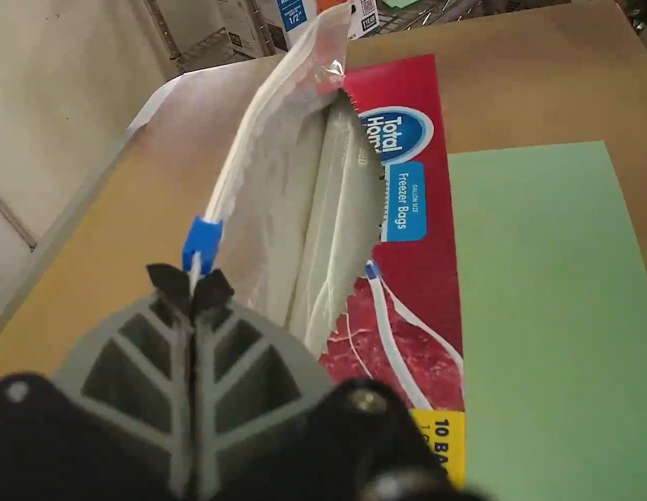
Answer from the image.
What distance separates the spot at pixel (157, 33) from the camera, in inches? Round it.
42 inches

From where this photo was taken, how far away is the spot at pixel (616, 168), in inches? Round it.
12 inches

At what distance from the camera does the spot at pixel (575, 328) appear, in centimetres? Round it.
25 centimetres

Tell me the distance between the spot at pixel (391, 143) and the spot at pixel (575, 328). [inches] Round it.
7 inches

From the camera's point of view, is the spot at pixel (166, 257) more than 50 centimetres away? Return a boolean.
false

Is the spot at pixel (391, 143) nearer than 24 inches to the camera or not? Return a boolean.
true

